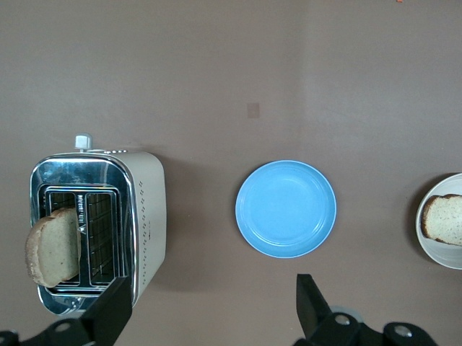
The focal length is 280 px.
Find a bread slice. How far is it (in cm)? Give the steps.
Position in the image: (53, 239)
Edges: (52, 213), (52, 286)
Apparent size = 286 - 213 = 73 px
Physical size ≈ 10.0 cm
Distance from the camera = focal length * physical size / apparent size = 280 * 10.0 / 73 = 38.4 cm
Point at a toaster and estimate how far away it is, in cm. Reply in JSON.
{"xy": [114, 187], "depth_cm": 38.9}
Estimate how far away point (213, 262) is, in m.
0.589
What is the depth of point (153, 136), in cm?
56.0
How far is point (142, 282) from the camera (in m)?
0.438
